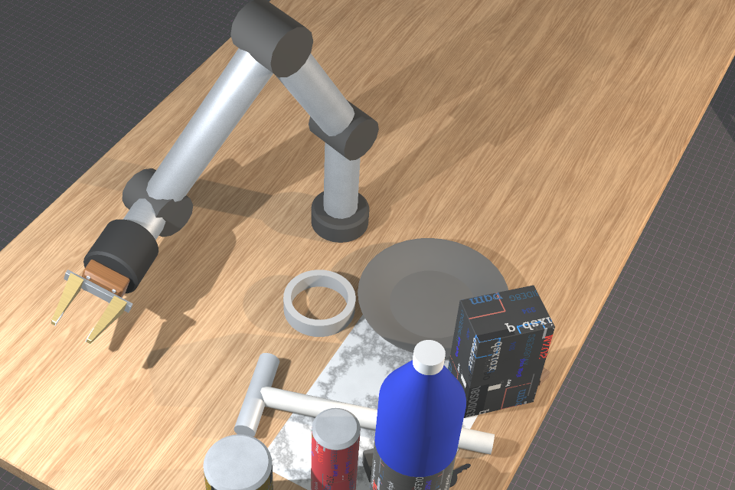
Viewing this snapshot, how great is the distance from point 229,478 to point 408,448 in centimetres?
20.9

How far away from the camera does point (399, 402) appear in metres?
1.045

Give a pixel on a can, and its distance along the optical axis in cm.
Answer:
[334,450], 115.1 cm

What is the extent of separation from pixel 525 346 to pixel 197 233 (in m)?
0.522

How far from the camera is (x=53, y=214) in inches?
60.39

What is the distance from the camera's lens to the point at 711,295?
8.352ft

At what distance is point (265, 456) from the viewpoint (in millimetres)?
1163

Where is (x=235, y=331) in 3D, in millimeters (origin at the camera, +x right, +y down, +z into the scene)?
(-173, 114, 1410)

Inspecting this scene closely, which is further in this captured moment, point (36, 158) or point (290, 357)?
point (36, 158)

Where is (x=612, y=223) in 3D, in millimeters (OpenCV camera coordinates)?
(360, -32, 1575)

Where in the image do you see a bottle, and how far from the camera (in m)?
(418,423), 1.042 m

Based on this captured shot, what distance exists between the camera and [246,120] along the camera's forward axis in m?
1.686

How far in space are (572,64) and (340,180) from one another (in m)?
0.574

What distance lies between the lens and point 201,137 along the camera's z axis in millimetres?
1282

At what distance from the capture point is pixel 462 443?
1.291 meters

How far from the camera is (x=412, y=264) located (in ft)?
4.892

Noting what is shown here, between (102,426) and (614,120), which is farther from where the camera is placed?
(614,120)

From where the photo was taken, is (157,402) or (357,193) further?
(357,193)

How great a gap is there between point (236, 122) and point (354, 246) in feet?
1.041
